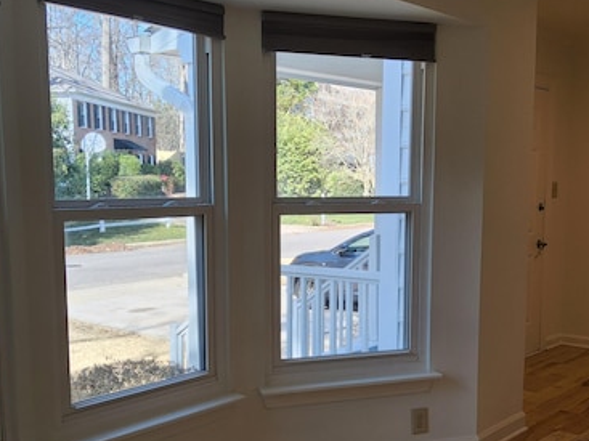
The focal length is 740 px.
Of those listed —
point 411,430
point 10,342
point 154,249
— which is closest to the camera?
point 10,342

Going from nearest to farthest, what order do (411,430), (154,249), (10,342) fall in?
(10,342)
(154,249)
(411,430)

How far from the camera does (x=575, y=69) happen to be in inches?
228

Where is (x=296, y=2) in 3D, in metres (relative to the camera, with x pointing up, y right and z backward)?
(0.85, 0.01, -2.97)

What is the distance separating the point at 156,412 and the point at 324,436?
84 centimetres

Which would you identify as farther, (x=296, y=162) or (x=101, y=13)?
(x=296, y=162)

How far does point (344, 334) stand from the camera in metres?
3.42

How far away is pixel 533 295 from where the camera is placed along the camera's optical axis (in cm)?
562

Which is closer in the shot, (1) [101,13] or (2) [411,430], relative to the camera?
(1) [101,13]

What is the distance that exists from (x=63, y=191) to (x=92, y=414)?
80cm

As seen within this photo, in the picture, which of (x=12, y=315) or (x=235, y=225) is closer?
(x=12, y=315)

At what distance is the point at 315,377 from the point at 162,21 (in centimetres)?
162

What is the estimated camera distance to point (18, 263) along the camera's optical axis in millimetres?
2417

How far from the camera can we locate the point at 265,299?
3164mm

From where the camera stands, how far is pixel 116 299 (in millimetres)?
2779

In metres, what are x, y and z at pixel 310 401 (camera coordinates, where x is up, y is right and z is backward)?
(-0.81, 0.07, -3.24)

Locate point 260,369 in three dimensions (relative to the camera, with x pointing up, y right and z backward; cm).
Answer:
(-65, -15, -318)

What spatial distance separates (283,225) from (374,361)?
79cm

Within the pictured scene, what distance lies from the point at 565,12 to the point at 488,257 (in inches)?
80.2

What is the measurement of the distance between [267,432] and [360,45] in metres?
1.72

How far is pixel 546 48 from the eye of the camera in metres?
5.49

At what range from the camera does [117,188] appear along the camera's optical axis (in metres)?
2.76

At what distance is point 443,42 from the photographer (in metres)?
3.39
